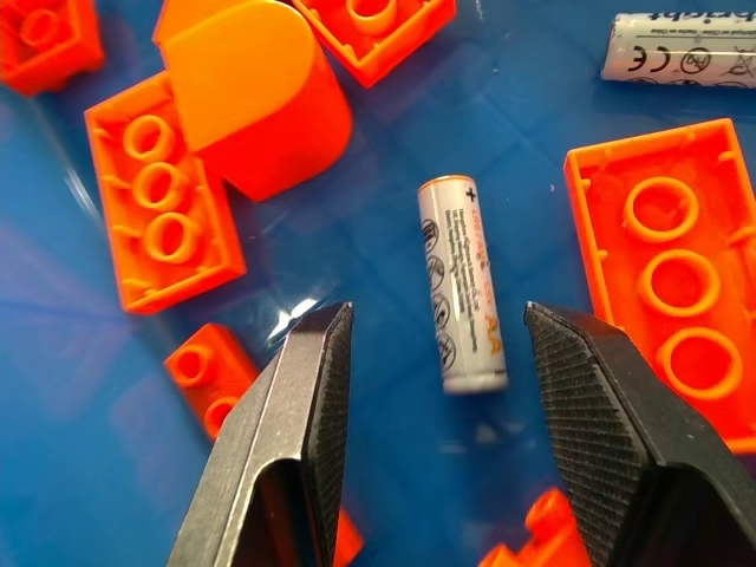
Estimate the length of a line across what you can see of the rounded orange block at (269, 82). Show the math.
True size ≈ 3.7 cm
Edges: (177, 113), (327, 63)
Apparent size = √((327 − 177)² + (113 − 63)²) = 158 px
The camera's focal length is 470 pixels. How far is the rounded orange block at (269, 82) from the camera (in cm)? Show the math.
Distance = focal length × true size / apparent size = 470 × 3.7 / 158 = 11.0 cm
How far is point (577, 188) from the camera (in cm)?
10.3
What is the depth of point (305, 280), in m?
0.13
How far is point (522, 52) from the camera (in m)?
0.13
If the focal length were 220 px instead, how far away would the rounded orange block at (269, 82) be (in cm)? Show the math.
Distance = focal length × true size / apparent size = 220 × 3.7 / 158 = 5.2 cm
